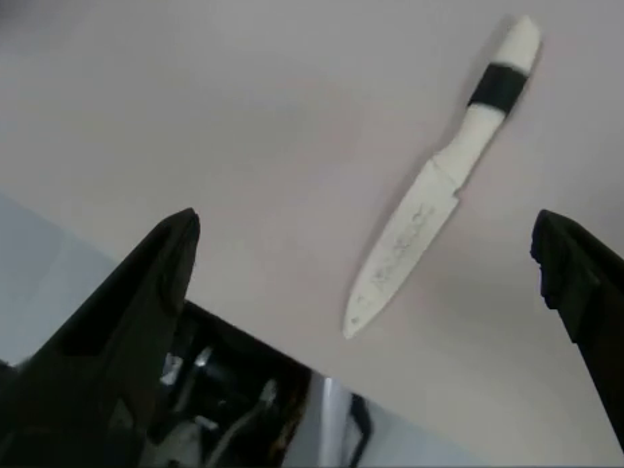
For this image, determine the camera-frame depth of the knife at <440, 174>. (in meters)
0.24
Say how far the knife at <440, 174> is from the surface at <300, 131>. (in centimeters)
8
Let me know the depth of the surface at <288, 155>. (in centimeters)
26
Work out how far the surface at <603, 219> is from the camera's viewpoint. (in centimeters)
22
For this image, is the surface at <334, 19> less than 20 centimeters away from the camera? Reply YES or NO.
NO
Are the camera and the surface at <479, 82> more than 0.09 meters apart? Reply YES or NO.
YES
